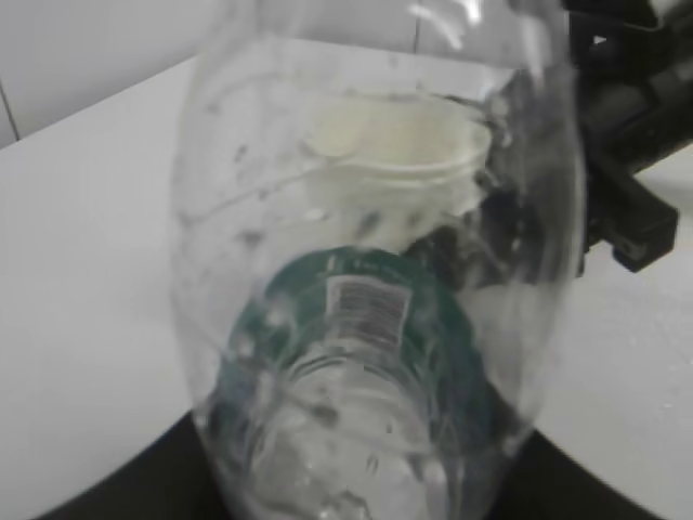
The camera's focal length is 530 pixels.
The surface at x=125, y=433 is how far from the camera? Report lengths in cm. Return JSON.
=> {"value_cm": 21}
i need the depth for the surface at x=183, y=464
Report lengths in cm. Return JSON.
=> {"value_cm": 8}
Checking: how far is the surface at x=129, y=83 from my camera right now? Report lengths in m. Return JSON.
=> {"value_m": 0.53}
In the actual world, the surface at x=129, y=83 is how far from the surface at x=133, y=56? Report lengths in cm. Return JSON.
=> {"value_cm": 3}
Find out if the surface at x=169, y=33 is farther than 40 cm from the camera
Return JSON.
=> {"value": true}
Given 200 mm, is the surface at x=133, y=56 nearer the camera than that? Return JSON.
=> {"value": false}
